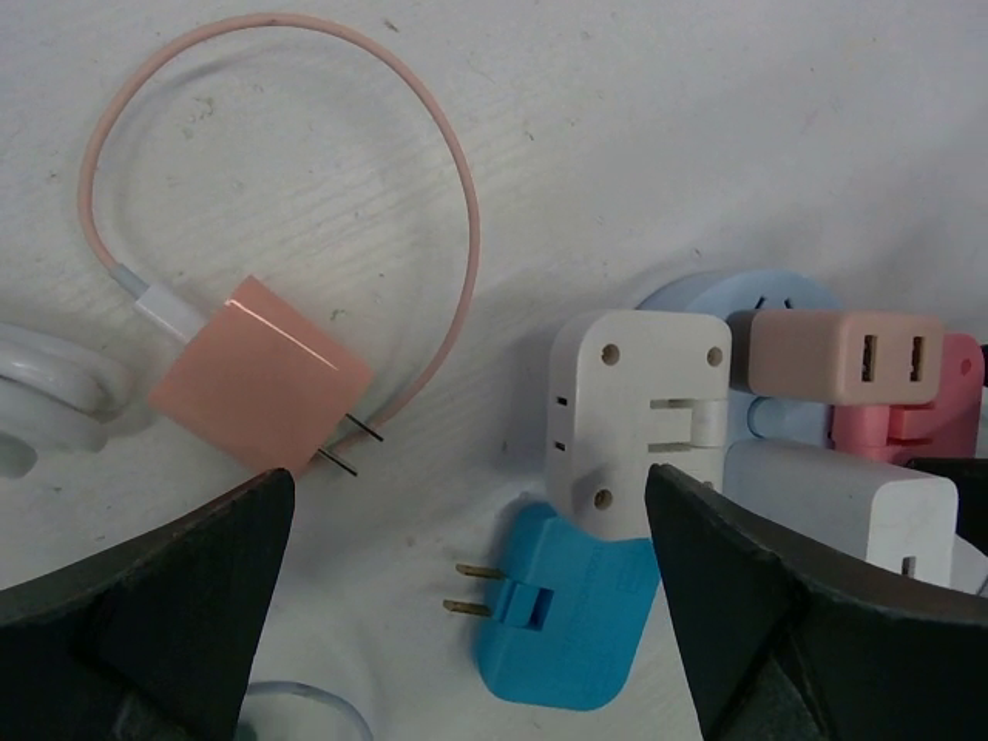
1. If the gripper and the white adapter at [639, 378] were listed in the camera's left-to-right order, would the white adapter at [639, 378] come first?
no
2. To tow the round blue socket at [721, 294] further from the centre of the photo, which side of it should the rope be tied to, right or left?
right
